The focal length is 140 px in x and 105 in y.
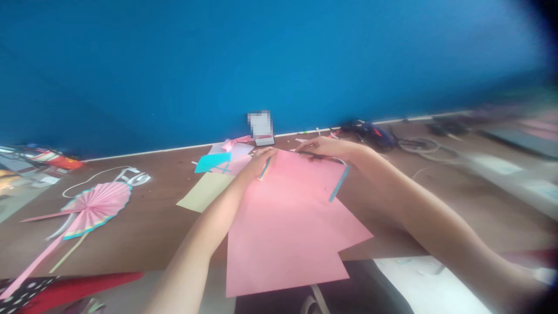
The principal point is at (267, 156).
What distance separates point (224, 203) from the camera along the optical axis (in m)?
0.32

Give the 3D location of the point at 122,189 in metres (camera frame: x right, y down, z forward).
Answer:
(-0.491, 0.148, 0.462)

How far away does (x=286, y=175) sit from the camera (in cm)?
40.0

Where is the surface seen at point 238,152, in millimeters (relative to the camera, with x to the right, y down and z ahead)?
(-112, -21, 531)

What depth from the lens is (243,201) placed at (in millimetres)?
365

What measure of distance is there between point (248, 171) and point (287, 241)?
0.743ft

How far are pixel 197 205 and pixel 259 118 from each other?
426 millimetres

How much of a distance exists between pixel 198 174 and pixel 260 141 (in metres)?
0.27

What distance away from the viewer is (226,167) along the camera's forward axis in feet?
1.56

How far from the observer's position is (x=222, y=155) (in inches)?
20.93

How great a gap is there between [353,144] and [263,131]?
32.5cm

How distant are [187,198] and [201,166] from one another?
0.483ft

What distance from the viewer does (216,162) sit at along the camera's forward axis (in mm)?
501

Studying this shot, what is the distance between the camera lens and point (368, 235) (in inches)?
10.70

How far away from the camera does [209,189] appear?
16.43 inches

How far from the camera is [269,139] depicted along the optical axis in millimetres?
520

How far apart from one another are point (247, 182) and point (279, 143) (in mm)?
242

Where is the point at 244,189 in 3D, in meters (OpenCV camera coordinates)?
(-0.064, 0.122, 0.388)
